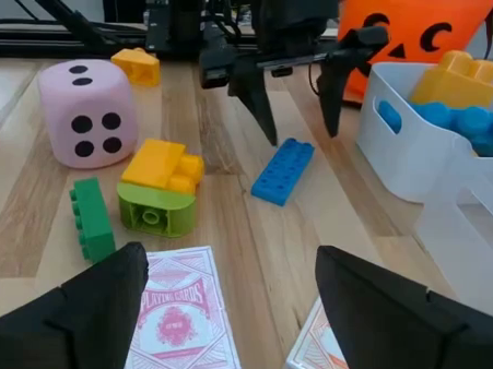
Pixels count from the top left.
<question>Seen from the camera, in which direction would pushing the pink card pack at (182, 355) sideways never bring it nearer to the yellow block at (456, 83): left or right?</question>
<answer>left</answer>
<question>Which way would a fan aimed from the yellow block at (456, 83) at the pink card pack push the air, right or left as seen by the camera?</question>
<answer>left</answer>
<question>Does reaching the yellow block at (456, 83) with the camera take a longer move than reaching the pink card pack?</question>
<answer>yes</answer>
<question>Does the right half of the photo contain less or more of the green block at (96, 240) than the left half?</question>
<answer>less</answer>
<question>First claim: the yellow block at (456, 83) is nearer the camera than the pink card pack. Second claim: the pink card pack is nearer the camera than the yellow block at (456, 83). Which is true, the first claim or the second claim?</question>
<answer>the second claim</answer>
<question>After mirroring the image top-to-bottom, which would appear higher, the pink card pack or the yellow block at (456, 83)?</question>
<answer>the pink card pack</answer>
